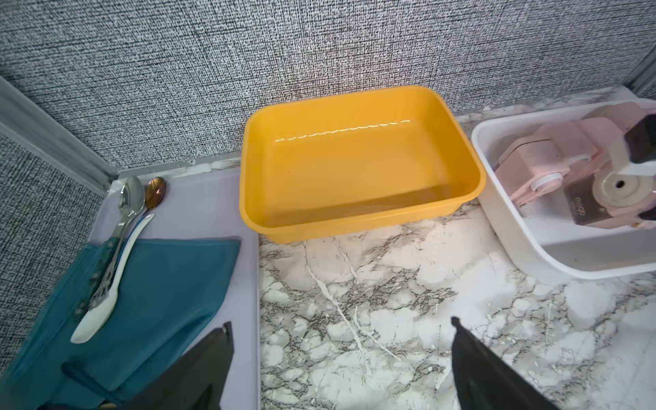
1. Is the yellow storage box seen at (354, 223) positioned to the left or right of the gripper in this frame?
right
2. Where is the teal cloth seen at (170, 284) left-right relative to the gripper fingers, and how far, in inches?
left 9.2 in
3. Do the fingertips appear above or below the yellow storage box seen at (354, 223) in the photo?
below
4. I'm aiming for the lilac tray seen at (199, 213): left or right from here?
left
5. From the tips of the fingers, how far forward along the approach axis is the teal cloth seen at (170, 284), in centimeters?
18.0 cm
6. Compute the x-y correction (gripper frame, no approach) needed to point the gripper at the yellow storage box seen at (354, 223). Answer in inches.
right 1.0 in, down 2.5 in
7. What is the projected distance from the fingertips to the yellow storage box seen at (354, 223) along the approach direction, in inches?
7.7 in
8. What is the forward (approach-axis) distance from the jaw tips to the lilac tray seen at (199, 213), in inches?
10.9 in
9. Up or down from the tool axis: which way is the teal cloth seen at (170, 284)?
down
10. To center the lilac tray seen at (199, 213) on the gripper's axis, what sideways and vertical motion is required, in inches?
left 9.0 in, down 3.6 in
